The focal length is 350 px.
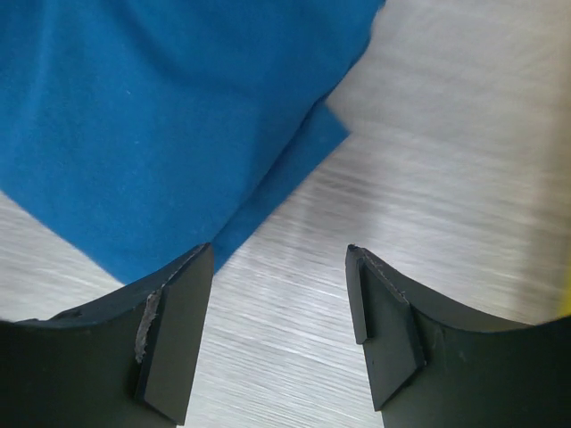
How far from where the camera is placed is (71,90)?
0.567 feet

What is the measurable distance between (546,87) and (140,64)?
0.667 ft

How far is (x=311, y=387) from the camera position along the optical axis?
225 millimetres

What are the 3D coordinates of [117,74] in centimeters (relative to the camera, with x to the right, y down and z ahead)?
(-8.3, -6.8, 16.9)

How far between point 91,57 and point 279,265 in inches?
5.82

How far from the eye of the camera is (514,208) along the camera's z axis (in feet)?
0.62

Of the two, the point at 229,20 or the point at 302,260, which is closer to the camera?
the point at 229,20

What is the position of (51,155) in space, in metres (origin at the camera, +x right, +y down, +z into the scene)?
(-0.123, -0.030, 0.181)

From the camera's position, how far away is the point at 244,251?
215 millimetres

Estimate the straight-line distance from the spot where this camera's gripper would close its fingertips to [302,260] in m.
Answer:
0.06

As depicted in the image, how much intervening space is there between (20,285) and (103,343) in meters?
0.24

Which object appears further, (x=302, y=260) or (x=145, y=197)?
(x=302, y=260)

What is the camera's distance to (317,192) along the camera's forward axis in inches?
7.95

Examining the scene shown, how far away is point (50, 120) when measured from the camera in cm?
17.6

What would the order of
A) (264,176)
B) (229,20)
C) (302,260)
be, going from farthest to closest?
(302,260) > (264,176) > (229,20)

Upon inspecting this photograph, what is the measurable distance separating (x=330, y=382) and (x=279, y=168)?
0.14 m

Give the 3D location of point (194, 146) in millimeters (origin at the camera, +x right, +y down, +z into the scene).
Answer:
(-47, -34, 177)

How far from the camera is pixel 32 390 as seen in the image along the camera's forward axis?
0.164 feet

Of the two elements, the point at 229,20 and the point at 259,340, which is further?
the point at 259,340

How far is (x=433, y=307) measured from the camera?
0.08m

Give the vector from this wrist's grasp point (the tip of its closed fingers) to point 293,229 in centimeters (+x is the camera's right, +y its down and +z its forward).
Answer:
(0.6, -0.9, 5.9)

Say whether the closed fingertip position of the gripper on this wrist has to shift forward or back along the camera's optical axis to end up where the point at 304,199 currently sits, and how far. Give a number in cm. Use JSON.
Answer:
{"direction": "forward", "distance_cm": 5.4}

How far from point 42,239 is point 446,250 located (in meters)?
0.26

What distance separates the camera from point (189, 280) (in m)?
0.12

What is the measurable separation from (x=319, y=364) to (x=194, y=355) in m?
0.12

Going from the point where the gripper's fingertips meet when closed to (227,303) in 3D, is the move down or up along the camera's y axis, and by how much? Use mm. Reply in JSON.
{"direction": "down", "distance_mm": 39}

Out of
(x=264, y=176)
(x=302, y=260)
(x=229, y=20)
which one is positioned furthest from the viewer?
(x=302, y=260)
